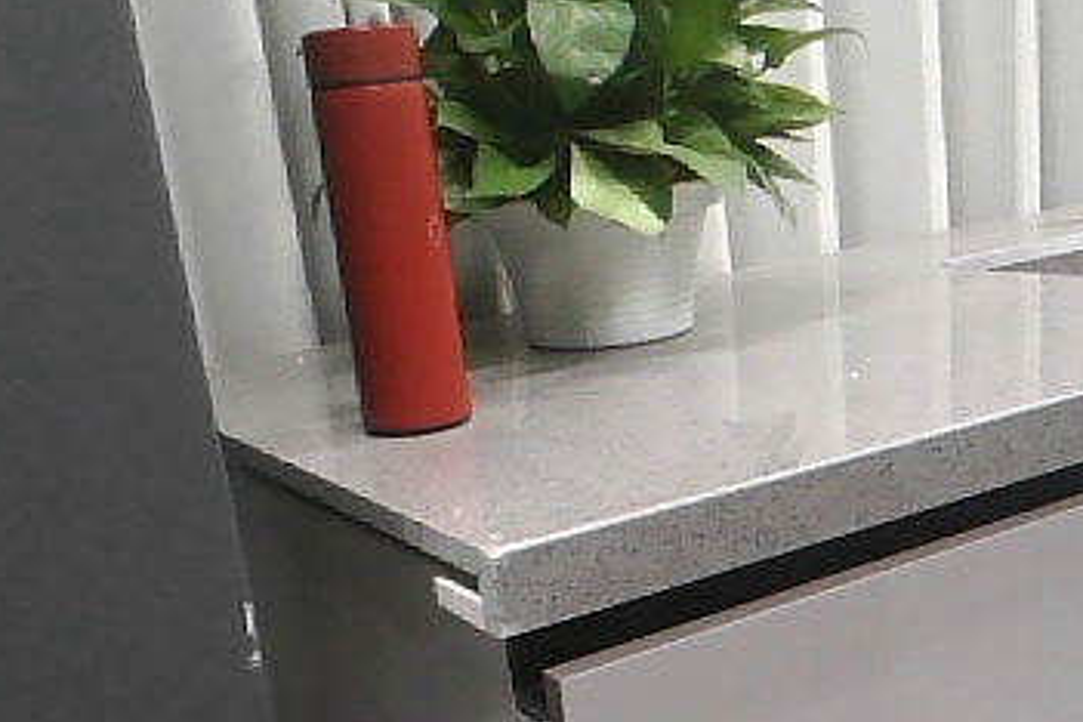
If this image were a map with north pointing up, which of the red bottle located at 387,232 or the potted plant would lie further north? The potted plant.
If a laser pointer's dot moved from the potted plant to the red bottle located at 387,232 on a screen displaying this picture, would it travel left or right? Left.
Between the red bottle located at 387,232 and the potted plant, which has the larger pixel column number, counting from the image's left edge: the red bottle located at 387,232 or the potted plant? The potted plant.
